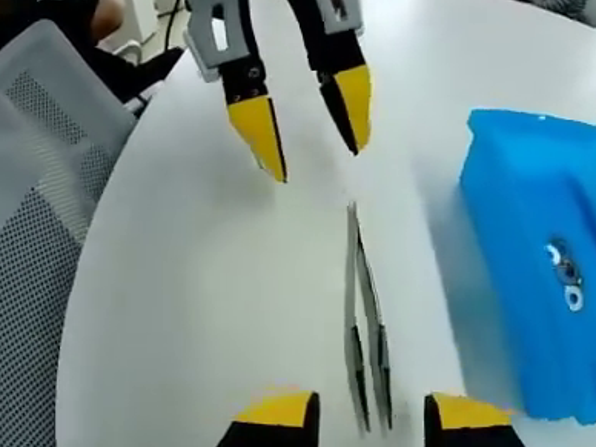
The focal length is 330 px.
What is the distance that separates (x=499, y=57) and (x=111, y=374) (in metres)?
0.474

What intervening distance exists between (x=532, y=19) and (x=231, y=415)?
2.556 ft

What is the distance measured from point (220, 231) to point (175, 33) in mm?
3285

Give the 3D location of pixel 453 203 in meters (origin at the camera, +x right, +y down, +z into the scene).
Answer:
(0.094, -0.013, 0.180)

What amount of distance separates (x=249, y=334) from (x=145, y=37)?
3.509 meters

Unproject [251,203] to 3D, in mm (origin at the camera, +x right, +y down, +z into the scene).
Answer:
(-29, -12, 198)

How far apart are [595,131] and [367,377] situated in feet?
0.708

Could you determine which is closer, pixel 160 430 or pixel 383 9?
pixel 160 430

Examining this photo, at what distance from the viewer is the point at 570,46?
0.361m

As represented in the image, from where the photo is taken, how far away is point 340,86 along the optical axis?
158 millimetres

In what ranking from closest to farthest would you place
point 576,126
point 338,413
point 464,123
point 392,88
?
point 338,413
point 576,126
point 464,123
point 392,88

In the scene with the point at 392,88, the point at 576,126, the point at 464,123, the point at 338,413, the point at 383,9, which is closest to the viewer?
the point at 338,413

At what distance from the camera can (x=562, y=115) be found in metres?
0.231

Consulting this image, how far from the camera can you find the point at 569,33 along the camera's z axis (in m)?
0.418

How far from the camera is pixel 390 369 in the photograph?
0.431 ft

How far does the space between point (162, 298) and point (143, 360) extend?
36 millimetres

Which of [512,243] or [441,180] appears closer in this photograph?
[512,243]

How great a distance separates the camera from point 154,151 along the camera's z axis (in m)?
0.247

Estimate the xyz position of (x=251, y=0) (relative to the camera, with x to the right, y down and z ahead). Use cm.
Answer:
(-11.3, -41.2, 50.1)

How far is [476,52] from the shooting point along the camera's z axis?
1.013ft

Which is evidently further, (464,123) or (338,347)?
(464,123)

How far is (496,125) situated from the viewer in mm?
153

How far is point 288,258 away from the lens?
0.566 ft
